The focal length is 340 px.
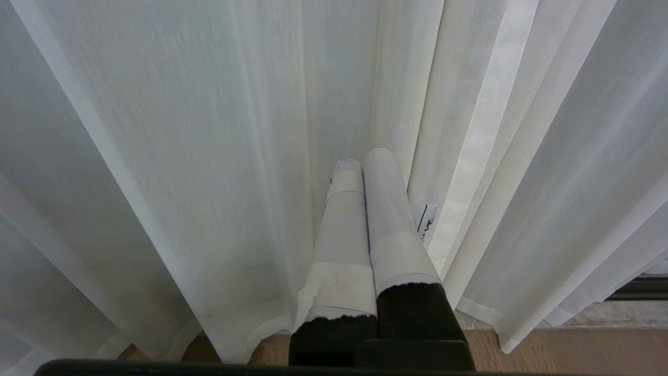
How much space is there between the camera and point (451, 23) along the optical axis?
0.988 ft

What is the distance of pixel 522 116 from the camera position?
1.191ft

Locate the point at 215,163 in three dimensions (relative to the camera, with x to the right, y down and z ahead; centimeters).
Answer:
(-17.9, -3.9, 50.0)

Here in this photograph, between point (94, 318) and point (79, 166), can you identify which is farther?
point (94, 318)

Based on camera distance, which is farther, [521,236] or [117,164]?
[521,236]

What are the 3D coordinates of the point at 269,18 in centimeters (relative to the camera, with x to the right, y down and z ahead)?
(-7.3, -18.5, 36.3)

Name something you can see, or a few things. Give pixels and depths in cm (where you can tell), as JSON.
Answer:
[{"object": "small printed tag", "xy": [425, 219]}, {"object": "sheer curtain", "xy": [182, 157], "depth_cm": 46.7}, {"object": "wooden floor", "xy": [574, 350], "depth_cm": 88.5}, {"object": "pale stone sill", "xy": [600, 313], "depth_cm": 94.5}, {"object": "dark strip", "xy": [639, 288], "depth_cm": 97.2}]

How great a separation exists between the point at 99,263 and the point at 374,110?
0.56 meters

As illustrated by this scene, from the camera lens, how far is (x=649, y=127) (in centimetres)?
48.2

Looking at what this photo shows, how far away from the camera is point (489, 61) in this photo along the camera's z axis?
0.32 metres

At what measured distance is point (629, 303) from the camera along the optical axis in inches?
37.82

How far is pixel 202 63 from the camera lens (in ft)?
1.27

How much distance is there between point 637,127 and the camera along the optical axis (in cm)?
48.8

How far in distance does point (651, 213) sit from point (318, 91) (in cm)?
55.1

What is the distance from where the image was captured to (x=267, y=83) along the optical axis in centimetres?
41.2

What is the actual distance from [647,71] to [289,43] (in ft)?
1.50

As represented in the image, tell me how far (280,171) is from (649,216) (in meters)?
0.60

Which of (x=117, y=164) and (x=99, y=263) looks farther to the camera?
(x=99, y=263)
